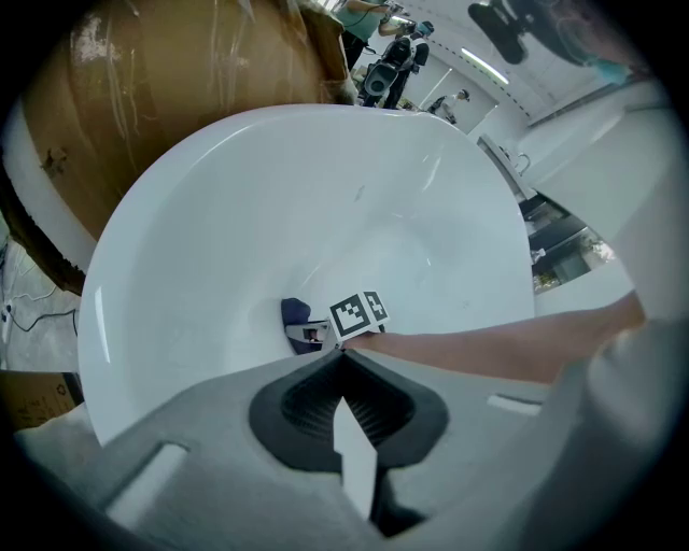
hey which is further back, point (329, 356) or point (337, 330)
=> Point (337, 330)
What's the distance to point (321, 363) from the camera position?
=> About 84 millimeters
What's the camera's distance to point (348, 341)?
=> About 238 millimeters
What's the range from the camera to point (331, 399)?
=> About 89 millimeters
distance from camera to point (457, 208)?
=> About 708 millimeters
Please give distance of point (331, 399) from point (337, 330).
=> About 158 millimeters
